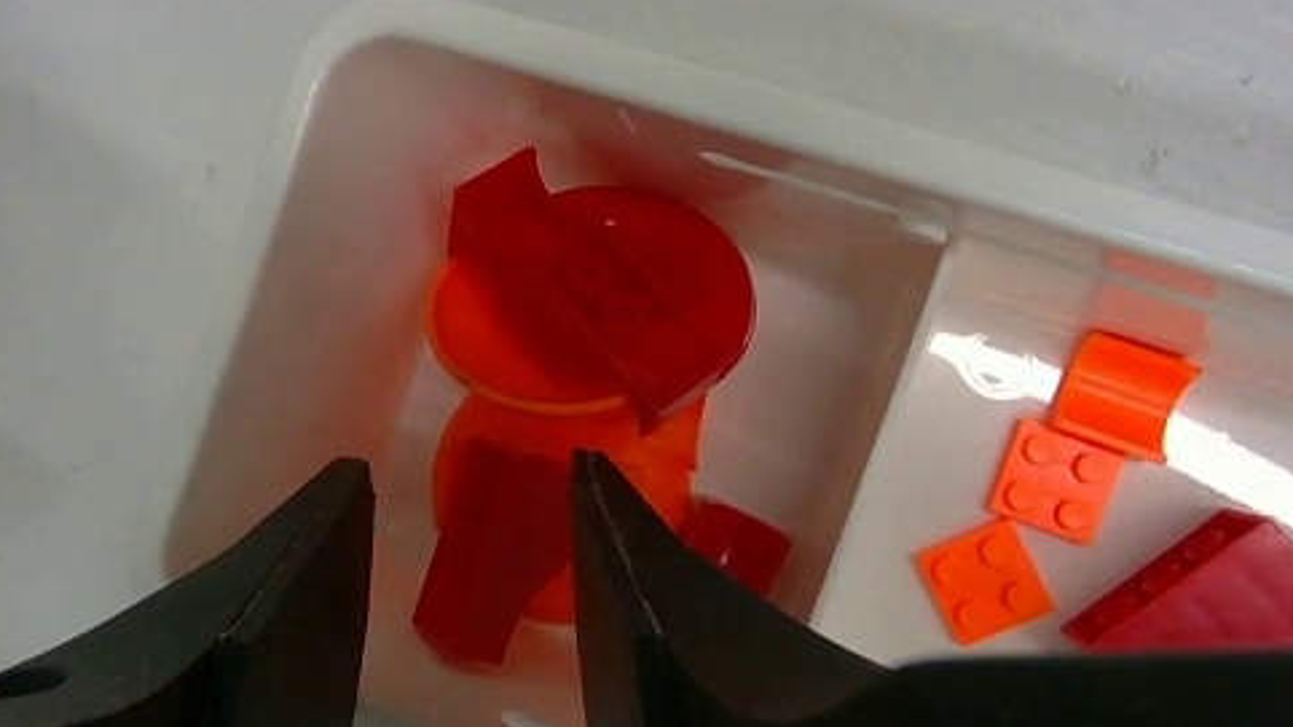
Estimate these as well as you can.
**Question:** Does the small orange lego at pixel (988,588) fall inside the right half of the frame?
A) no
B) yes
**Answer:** B

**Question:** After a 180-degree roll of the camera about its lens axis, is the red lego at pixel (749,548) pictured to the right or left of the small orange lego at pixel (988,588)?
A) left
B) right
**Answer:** B

